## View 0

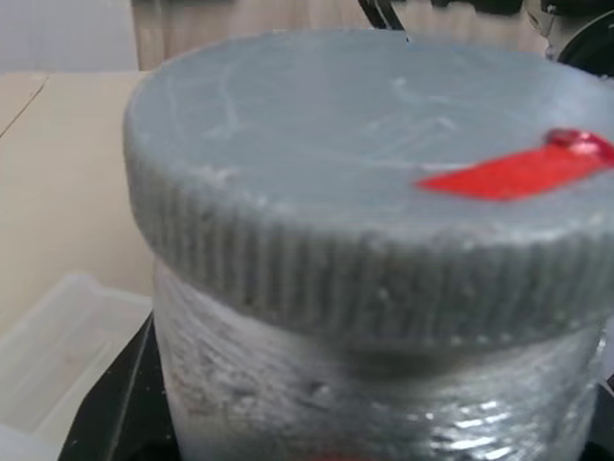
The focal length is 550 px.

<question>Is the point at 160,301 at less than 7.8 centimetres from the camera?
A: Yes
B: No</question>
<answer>A</answer>
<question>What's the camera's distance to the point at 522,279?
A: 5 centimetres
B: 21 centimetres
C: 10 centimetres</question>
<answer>A</answer>
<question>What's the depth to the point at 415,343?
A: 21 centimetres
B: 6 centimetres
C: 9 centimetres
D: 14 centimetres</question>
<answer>B</answer>
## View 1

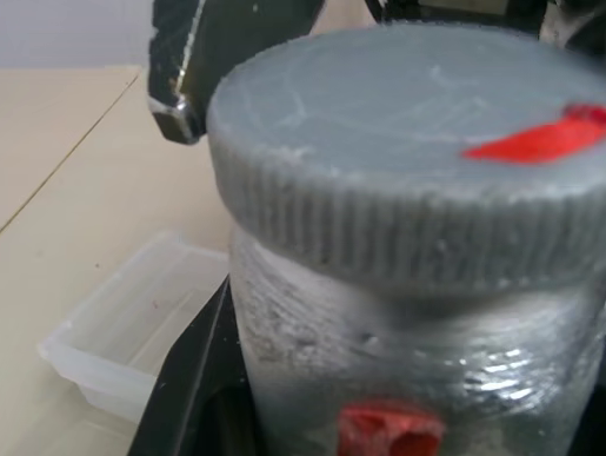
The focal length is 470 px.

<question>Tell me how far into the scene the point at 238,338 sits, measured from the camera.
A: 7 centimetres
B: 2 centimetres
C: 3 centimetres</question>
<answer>A</answer>
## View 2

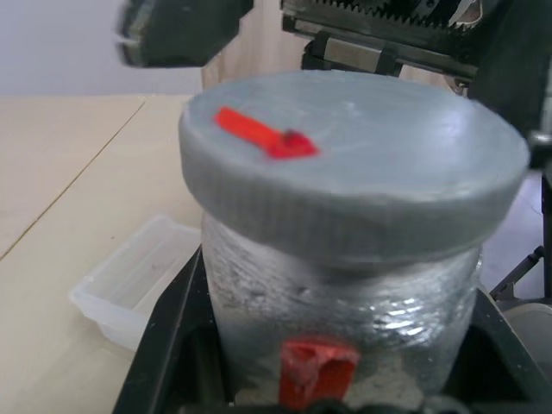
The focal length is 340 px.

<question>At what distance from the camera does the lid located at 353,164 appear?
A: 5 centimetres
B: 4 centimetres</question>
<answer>A</answer>
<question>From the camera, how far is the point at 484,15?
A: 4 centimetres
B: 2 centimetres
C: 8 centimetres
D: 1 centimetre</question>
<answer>C</answer>
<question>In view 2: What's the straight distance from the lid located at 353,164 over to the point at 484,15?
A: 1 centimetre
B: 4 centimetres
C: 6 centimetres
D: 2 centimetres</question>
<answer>C</answer>
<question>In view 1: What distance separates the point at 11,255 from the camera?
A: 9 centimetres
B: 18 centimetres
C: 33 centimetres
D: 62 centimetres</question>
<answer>C</answer>
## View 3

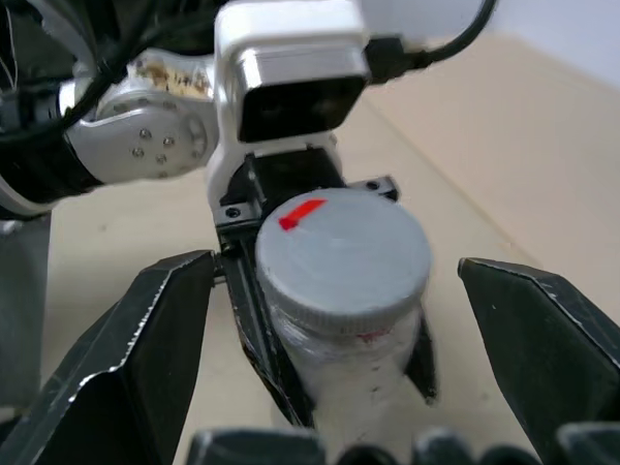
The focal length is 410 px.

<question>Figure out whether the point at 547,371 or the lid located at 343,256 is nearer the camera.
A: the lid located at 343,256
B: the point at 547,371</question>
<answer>B</answer>
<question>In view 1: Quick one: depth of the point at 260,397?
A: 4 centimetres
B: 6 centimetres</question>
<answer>B</answer>
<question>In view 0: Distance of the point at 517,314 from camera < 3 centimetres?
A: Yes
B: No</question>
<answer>B</answer>
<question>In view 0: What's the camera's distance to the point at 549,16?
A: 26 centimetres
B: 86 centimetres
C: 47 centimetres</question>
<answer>A</answer>
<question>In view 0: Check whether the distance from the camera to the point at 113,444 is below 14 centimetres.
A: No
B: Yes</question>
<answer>B</answer>
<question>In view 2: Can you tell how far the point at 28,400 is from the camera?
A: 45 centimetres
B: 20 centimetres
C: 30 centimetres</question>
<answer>B</answer>
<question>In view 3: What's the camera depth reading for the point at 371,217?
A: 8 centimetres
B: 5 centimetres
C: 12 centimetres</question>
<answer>C</answer>
